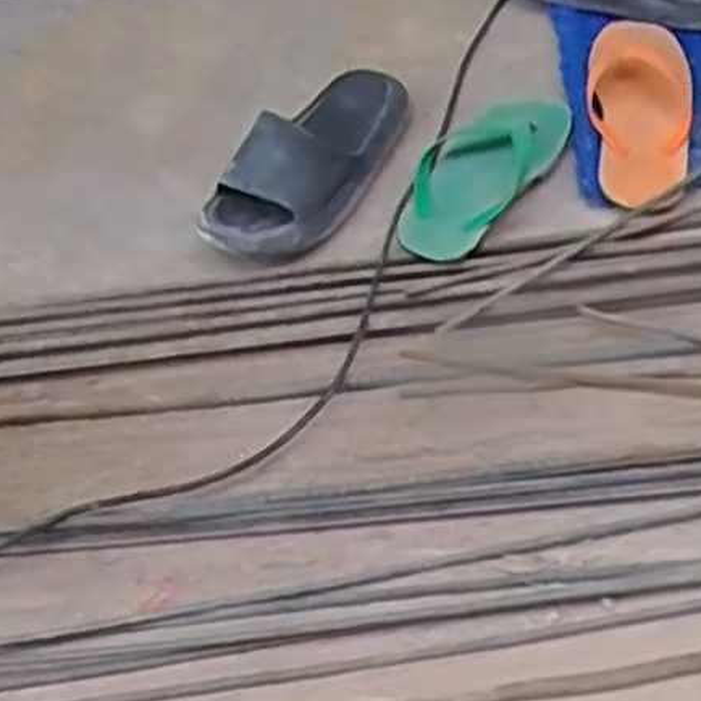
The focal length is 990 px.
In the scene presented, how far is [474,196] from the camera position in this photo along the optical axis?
37.35 inches

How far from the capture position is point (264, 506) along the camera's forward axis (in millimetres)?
748

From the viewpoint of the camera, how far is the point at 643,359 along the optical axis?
2.638 ft

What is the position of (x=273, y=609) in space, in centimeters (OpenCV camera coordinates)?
(-5.4, 18.2, 68.8)

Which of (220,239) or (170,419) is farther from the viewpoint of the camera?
(220,239)

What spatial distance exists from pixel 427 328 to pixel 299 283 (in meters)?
0.138

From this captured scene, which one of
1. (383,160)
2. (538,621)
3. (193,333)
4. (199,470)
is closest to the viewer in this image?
(538,621)

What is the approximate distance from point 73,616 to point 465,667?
0.286 m

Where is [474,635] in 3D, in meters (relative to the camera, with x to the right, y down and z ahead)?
(0.082, 0.191, 0.644)

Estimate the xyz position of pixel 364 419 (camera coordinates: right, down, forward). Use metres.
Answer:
(0.012, 0.056, 0.801)

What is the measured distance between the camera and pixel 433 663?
0.633m

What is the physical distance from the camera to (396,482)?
2.447ft

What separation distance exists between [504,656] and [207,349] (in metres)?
0.396

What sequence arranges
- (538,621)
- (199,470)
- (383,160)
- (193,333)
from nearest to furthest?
(538,621)
(199,470)
(193,333)
(383,160)

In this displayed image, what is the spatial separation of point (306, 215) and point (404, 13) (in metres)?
0.408

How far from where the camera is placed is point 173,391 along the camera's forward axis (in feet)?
2.818

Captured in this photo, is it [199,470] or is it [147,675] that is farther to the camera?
[199,470]

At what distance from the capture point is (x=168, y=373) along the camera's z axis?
34.45 inches

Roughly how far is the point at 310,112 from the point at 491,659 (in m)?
0.631

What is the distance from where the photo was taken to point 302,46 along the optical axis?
47.33 inches

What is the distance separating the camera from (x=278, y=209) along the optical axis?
3.147 feet

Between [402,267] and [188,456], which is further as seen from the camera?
[402,267]

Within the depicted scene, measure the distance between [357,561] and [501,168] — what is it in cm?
43.6
